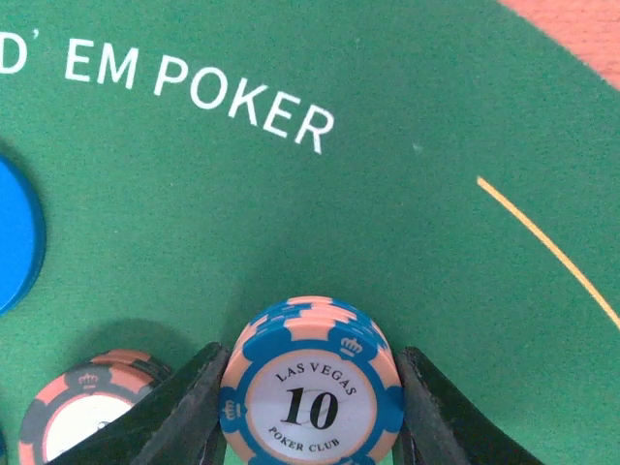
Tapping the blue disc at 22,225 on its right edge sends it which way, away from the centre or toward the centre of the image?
Away from the centre.

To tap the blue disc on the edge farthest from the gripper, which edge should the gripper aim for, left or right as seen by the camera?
Left.

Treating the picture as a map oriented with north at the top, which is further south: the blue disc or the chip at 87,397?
The chip.

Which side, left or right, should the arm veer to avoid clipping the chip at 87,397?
Right.

